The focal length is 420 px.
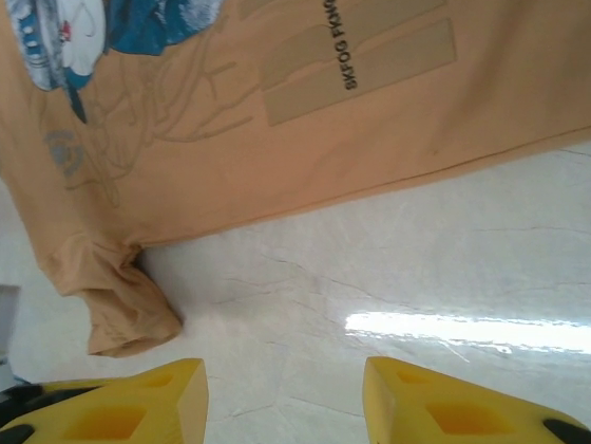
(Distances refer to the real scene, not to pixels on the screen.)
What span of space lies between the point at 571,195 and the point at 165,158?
0.232 m

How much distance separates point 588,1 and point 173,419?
0.558ft

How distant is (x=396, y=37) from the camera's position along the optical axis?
17.5cm

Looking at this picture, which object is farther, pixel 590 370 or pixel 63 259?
pixel 63 259

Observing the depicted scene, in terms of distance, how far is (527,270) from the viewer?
0.169 meters

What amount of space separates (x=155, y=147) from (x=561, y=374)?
0.261 meters

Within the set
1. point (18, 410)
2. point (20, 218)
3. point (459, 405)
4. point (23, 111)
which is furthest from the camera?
point (20, 218)

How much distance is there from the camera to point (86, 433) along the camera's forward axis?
0.066m

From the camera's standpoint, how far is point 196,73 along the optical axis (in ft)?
0.806

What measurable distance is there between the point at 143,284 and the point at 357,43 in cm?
24.5

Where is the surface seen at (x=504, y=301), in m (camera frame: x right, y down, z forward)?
(0.088, 0.033, 0.177)

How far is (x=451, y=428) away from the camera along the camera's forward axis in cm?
7.2

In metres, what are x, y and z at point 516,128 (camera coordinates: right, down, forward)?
(0.083, -0.035, 0.158)

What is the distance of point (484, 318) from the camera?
184mm

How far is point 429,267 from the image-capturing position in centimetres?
19.3

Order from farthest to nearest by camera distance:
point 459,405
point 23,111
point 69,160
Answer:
1. point 23,111
2. point 69,160
3. point 459,405

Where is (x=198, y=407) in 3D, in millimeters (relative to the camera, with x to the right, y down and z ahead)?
(-20, 38, 85)

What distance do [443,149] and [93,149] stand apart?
11.02 inches

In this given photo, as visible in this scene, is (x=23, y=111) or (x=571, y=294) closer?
(x=571, y=294)

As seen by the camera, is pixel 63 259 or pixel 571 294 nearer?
pixel 571 294

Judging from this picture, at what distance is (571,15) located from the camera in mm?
141

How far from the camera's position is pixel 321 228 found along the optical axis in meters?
0.222
